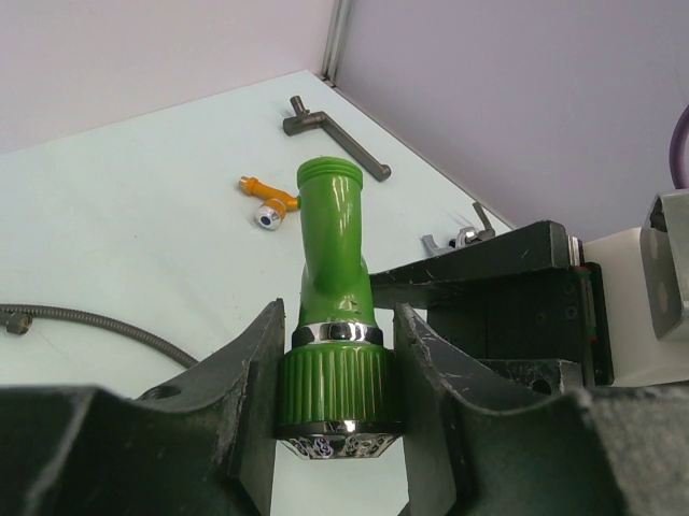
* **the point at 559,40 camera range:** 630 millimetres
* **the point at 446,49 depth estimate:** 760 millimetres
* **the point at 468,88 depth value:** 764 millimetres
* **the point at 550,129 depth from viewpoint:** 698 millimetres
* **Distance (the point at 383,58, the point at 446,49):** 148 millimetres
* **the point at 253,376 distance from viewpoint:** 84 millimetres
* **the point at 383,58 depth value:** 859 millimetres
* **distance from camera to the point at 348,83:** 956 millimetres
